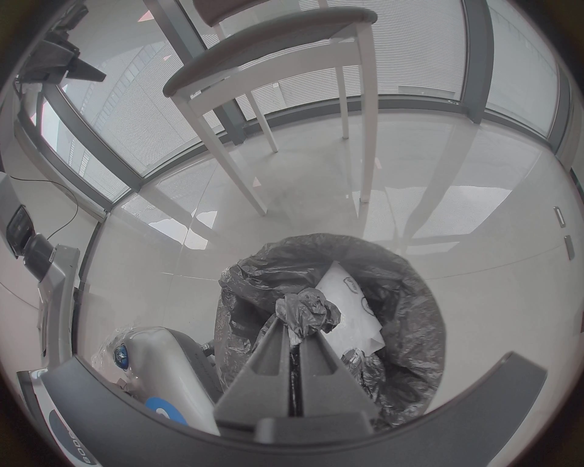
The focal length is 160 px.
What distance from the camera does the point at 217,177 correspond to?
29.79 inches

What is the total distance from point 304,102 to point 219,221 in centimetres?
80.5

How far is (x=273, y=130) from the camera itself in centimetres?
81.8

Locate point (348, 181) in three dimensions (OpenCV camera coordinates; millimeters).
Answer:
(188, -172, 490)

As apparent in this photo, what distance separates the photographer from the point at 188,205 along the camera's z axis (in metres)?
0.726

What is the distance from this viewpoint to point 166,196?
879 millimetres

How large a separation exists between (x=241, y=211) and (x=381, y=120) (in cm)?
79.4

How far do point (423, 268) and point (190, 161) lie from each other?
1.429 metres

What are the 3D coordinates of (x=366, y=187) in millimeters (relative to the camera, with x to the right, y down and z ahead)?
(200, -123, 383)

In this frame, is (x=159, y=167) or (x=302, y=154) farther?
(x=159, y=167)

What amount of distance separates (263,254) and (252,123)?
3.240ft

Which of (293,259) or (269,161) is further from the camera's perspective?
(269,161)

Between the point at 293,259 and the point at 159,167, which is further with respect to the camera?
the point at 159,167

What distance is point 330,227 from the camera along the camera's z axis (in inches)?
17.09

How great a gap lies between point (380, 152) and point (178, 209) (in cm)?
99.8

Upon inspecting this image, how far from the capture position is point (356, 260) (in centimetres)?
15.0

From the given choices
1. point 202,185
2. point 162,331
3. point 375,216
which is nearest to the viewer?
point 162,331

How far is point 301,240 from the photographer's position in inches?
6.58

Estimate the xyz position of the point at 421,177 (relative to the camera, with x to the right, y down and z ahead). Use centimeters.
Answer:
(43.3, -18.6, 41.1)

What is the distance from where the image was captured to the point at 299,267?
17.0 centimetres

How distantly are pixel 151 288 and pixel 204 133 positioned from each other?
2.323ft

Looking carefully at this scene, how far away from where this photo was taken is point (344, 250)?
0.153 metres

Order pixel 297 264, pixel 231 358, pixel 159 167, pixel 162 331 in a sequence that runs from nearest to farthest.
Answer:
pixel 231 358, pixel 297 264, pixel 162 331, pixel 159 167
